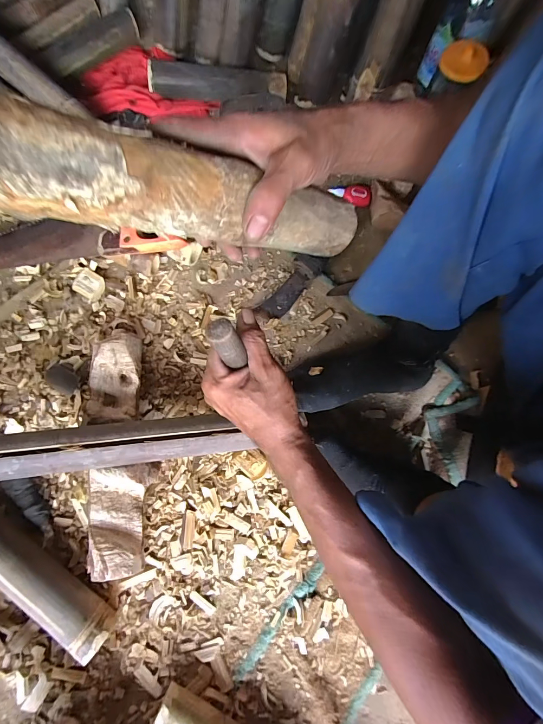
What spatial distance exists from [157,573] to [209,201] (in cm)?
48.8

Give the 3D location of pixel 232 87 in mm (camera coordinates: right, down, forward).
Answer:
(-83, -531, 639)

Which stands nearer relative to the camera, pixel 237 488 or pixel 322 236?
pixel 322 236

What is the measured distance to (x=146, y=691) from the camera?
16.83 inches

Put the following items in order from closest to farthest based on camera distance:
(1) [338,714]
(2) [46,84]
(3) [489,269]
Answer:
(3) [489,269] → (1) [338,714] → (2) [46,84]

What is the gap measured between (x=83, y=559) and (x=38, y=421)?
0.213m

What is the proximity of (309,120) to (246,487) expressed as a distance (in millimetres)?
454

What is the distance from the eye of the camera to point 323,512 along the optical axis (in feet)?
0.957

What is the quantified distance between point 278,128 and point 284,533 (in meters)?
0.492

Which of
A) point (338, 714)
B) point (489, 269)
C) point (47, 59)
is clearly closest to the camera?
point (489, 269)

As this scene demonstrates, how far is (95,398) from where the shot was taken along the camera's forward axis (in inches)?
18.78

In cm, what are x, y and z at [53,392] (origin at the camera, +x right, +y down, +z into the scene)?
(-35.2, 4.9, 49.6)

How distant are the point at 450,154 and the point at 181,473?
0.477 m

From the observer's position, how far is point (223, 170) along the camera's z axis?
23.6 centimetres

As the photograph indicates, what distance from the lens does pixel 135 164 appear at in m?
0.200

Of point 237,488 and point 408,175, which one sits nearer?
point 408,175

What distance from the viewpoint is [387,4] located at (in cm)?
55.5

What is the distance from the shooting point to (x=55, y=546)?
43.9 centimetres

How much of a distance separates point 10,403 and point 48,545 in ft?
0.727

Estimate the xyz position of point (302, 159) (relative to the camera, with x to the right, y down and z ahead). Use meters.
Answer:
(0.019, -0.147, 0.247)

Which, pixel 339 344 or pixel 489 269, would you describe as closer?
pixel 489 269

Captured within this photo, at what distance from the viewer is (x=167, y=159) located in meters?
0.211

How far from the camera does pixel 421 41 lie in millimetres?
736
